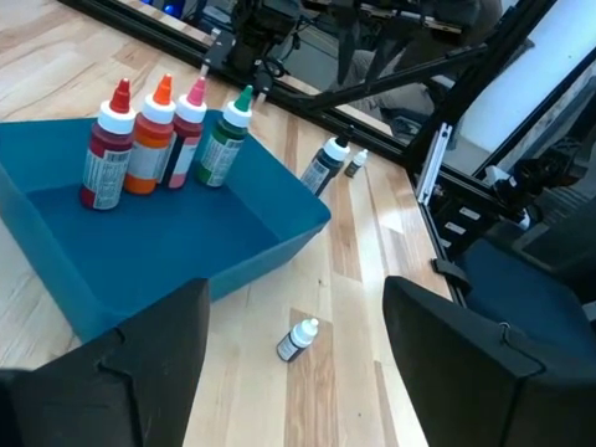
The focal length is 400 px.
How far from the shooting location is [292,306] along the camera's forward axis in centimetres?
38.9

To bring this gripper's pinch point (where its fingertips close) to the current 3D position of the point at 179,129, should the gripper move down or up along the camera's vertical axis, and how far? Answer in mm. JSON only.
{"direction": "up", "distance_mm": 109}

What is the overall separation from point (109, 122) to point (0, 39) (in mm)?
322

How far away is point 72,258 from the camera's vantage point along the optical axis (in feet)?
1.005

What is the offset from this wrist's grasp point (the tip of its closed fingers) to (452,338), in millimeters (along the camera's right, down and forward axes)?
(27, 1, -35)

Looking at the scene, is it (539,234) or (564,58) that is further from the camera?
(564,58)

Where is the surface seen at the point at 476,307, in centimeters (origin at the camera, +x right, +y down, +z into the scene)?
(50.6, 24.0, 119.2)

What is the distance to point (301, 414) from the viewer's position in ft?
1.023

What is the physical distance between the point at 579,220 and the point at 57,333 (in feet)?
6.125

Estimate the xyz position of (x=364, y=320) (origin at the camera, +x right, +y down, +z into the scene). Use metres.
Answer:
(0.068, 0.102, 0.426)

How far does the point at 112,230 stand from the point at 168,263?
0.058m

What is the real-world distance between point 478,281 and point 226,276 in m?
1.188

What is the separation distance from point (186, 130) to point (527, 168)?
0.728 metres

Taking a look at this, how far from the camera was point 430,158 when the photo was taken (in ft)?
2.450

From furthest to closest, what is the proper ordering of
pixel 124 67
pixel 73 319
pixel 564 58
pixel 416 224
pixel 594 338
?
pixel 564 58
pixel 594 338
pixel 416 224
pixel 124 67
pixel 73 319

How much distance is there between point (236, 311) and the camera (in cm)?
35.2

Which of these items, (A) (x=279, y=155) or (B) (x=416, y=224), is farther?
(B) (x=416, y=224)

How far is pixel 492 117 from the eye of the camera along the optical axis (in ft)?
11.163

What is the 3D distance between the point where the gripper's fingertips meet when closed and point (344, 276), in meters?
0.360

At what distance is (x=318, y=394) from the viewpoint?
0.333 m

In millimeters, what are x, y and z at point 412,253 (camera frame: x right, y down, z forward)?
(158, 43, 577)

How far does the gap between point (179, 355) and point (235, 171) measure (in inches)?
15.73

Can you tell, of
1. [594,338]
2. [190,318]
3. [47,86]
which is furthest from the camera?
[594,338]

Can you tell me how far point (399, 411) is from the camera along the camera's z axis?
36.2 centimetres

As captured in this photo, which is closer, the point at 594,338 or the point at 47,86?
the point at 47,86

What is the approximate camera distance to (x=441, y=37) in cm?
43.2

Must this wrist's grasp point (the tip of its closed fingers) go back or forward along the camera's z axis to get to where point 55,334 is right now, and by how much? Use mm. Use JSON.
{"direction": "forward", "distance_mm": 149}
